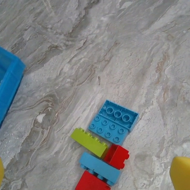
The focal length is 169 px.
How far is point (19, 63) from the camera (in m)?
0.39
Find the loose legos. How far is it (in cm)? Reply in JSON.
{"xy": [103, 146], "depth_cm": 26.6}
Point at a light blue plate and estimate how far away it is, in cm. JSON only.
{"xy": [112, 121], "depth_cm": 29.1}
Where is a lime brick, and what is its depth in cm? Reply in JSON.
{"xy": [90, 142], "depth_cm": 27.5}
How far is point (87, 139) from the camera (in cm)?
27.8
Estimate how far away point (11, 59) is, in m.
0.38
